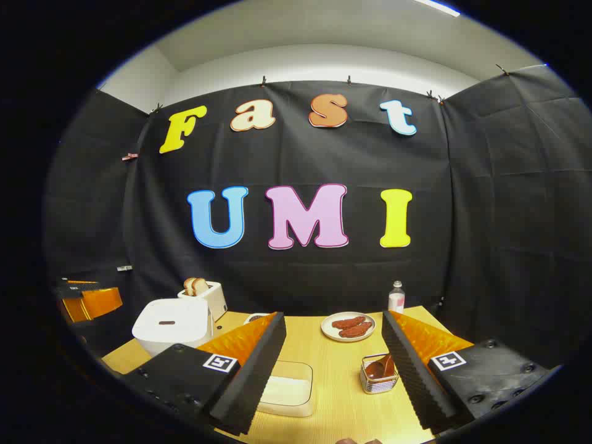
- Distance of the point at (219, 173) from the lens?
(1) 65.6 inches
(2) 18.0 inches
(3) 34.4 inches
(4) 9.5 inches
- 3
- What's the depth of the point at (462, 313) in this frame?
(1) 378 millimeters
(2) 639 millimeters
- 2
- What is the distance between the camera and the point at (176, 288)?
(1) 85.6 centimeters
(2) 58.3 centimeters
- 1
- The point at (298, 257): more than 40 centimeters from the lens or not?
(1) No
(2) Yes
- 2
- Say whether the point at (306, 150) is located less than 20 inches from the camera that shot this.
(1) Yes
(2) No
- 2
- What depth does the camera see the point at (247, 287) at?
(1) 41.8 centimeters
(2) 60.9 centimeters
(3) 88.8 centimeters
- 3
